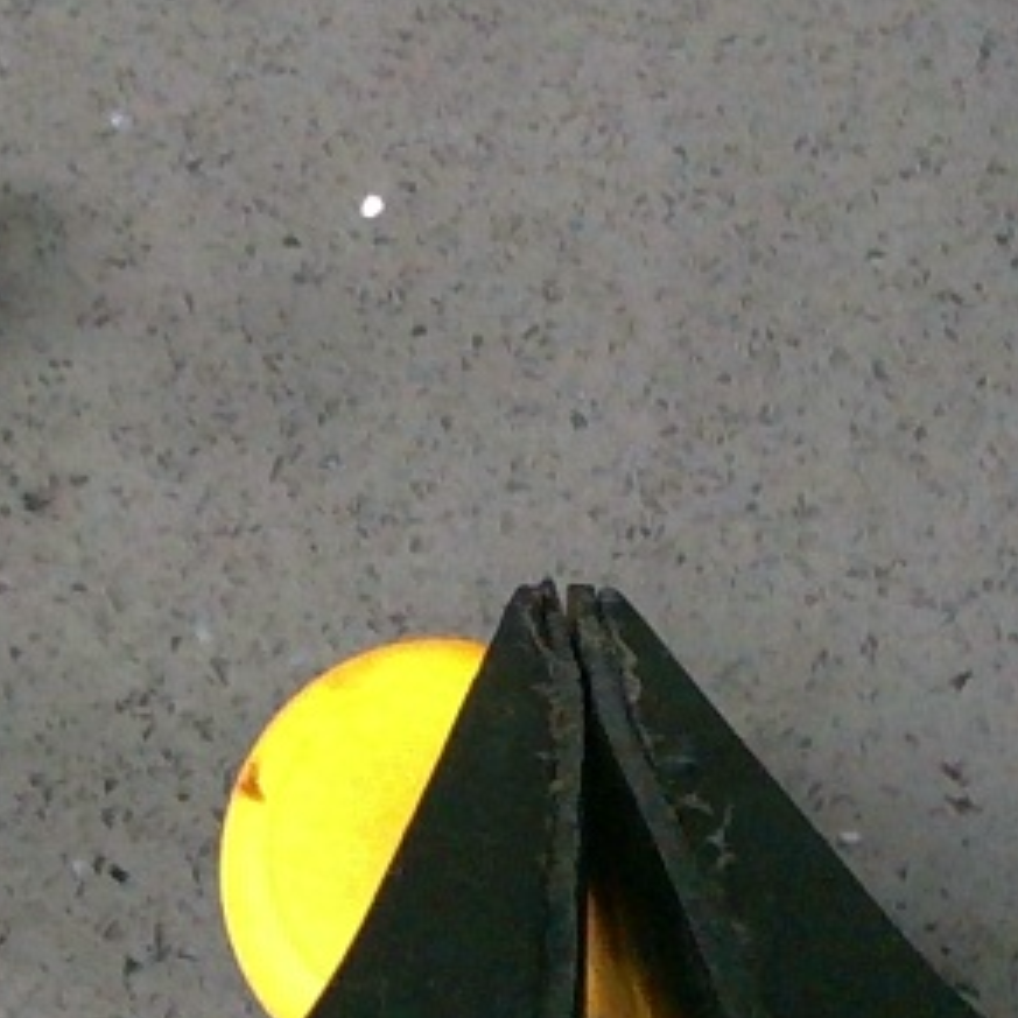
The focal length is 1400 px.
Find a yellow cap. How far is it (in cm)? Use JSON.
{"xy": [337, 830], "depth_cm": 12.2}
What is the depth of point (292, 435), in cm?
23.3
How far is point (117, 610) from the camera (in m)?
0.217
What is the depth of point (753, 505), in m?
0.220
